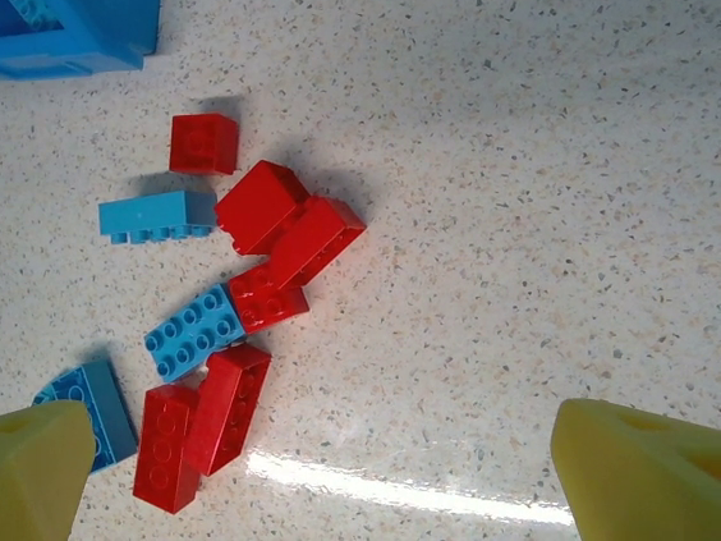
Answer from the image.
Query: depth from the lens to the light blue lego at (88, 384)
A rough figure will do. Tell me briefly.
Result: Roughly 12 in.
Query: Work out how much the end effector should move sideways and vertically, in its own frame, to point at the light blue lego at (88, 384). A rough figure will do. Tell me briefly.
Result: You'd move 6 in to the left and 6 in down.
